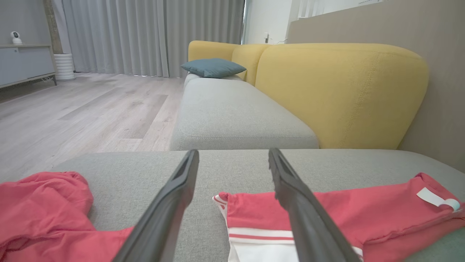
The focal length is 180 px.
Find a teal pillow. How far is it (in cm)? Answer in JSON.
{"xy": [215, 67], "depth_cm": 160.9}
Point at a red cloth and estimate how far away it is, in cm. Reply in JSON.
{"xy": [49, 233], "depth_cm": 18.1}
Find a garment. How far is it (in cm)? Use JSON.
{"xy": [393, 217], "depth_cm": 24.8}
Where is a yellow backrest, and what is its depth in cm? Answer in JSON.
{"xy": [349, 86], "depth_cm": 60.8}
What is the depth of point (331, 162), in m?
0.426
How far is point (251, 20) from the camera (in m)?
2.747
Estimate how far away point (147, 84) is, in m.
2.659
